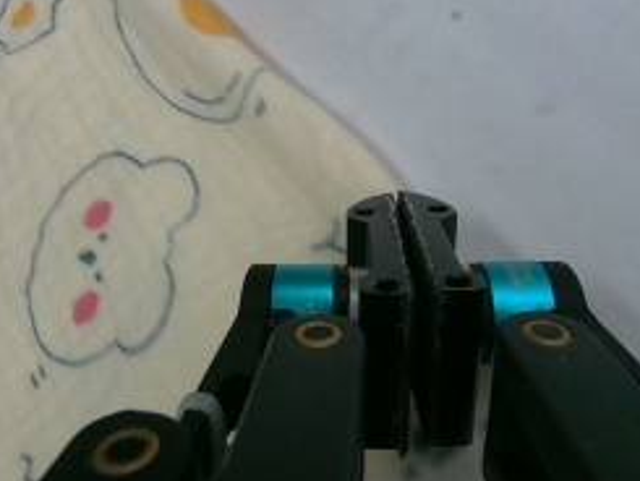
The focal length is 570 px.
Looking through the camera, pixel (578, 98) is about 0.110 m away.
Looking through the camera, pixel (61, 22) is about 0.184 m away.
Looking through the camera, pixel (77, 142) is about 0.162 m away.
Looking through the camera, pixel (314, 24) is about 0.142 m away.
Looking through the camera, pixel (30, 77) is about 0.181 m away.
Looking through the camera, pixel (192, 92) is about 0.151 m away.
